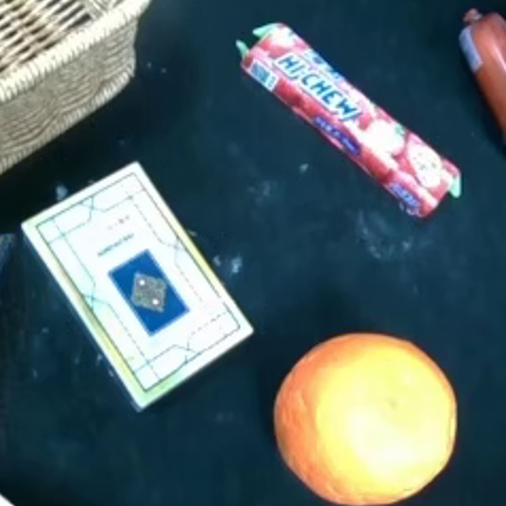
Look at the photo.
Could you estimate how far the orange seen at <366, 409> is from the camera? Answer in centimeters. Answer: That's 25.4 centimeters.
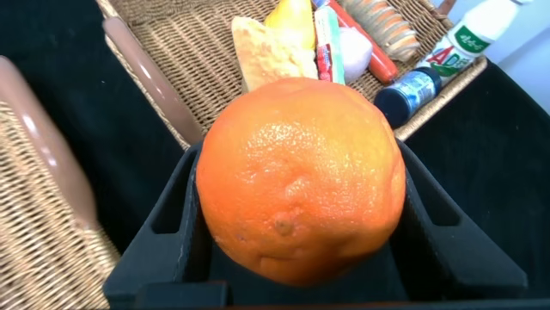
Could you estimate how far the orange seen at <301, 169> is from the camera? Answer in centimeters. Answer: That's 7.0 centimeters.
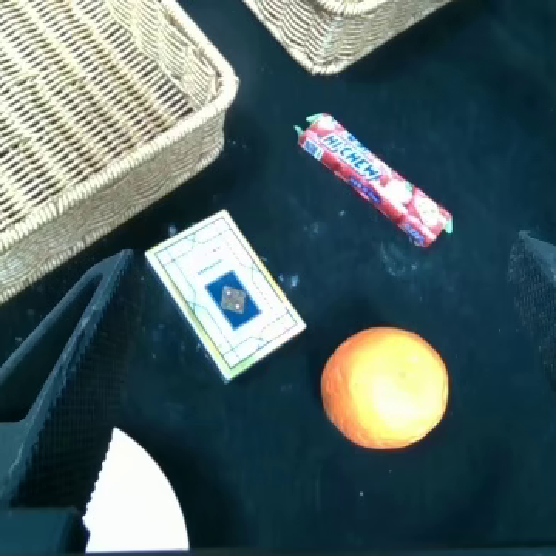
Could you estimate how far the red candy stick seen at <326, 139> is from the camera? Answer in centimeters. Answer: That's 36.2 centimeters.
